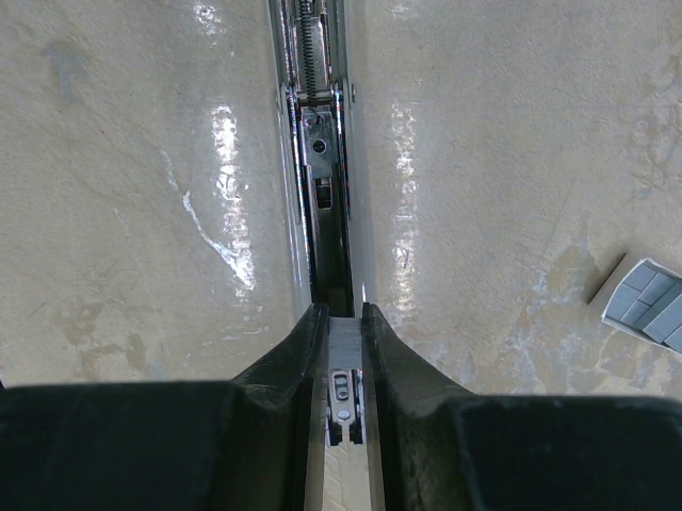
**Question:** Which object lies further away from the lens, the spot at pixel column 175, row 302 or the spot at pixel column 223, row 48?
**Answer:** The more distant is the spot at pixel column 175, row 302.

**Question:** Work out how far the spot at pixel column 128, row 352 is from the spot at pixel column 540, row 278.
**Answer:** I get 18.9 centimeters.

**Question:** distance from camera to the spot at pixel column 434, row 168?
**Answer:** The camera is 16.6 centimeters from the spot at pixel column 434, row 168.

